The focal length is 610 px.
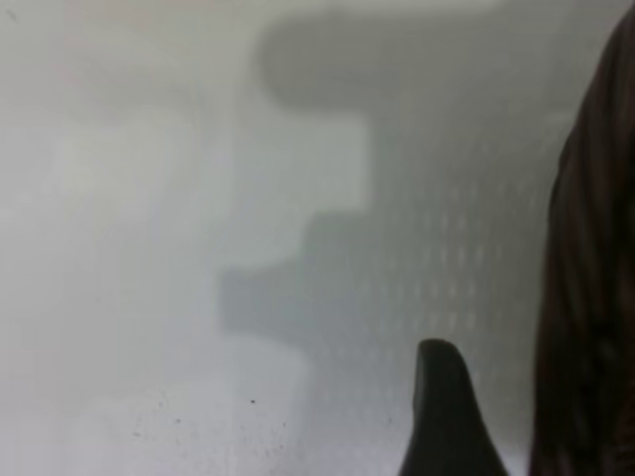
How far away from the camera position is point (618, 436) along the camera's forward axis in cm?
10.9

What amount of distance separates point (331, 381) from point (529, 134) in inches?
3.57

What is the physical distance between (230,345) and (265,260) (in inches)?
1.12

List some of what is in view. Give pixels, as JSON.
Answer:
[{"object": "basket wall", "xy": [590, 298]}]

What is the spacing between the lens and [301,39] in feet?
0.557

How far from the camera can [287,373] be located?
0.602 feet

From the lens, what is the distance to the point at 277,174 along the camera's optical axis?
0.176 meters

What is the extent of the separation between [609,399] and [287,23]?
123 mm

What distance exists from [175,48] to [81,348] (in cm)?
9.2

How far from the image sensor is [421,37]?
17.0 centimetres

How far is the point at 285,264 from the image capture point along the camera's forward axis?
0.588 ft

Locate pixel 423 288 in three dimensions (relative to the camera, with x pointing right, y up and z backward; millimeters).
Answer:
(29, -13, -176)

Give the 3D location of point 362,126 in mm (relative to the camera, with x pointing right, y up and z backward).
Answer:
(11, 34, -174)

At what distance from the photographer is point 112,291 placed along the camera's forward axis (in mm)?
181

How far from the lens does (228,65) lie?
0.561ft
